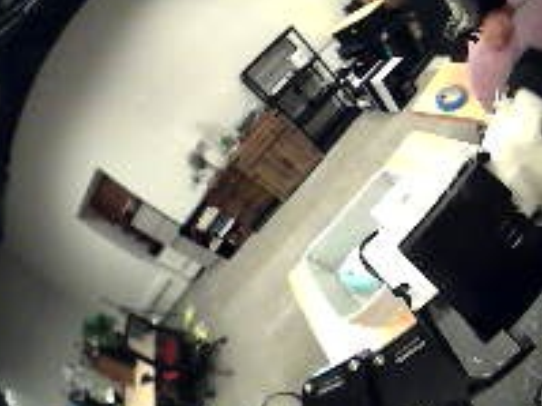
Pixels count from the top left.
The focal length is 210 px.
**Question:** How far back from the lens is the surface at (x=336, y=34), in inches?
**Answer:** 77.8 in.

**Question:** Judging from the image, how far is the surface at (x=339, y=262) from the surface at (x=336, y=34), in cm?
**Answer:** 276.0 cm.

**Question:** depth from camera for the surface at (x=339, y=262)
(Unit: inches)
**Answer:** 23.4 in.

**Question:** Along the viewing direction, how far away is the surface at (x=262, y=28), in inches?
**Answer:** 78.1 in.

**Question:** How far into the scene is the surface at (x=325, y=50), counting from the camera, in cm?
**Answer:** 228.8 cm.

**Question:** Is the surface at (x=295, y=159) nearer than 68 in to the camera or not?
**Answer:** No.

